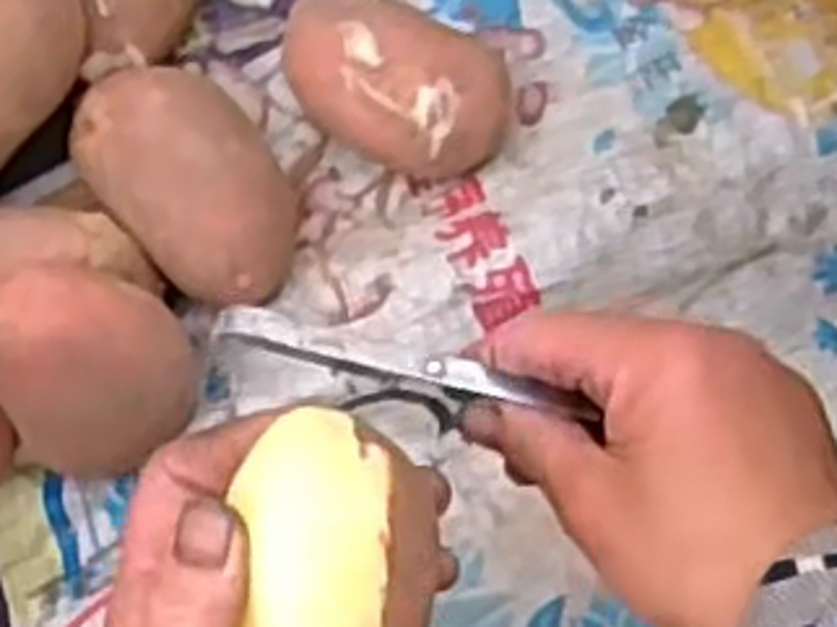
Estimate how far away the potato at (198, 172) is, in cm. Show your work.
Edges: (99, 78), (280, 291)
Actual span ≈ 12.8 cm
Span in the image = √((280 − 99)² + (291 − 78)²) = 280 px
Focal length ≈ 1680 px
Distance from the camera = focal length × actual span ÷ span in the image = 1680 × 12.8 ÷ 280 = 76.8 cm
